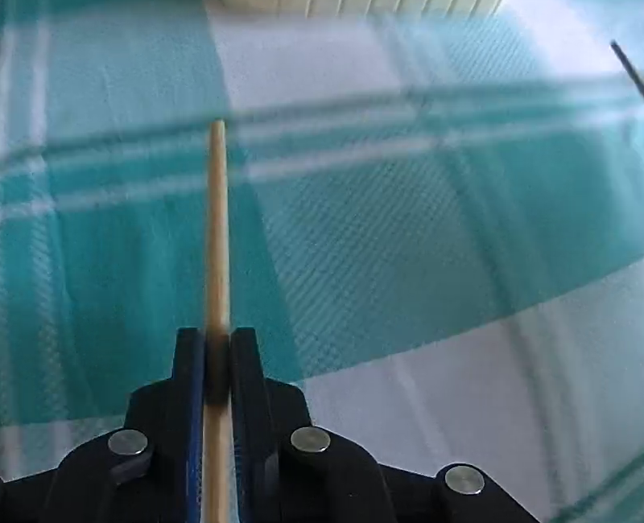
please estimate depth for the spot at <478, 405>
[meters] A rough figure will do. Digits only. 0.16
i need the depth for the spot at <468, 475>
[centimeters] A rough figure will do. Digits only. 8
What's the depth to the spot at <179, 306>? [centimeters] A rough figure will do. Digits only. 15
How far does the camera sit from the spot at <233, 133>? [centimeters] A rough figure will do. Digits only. 18
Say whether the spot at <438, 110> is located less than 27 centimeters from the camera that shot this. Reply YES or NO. YES
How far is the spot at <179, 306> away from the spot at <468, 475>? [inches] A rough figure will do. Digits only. 4
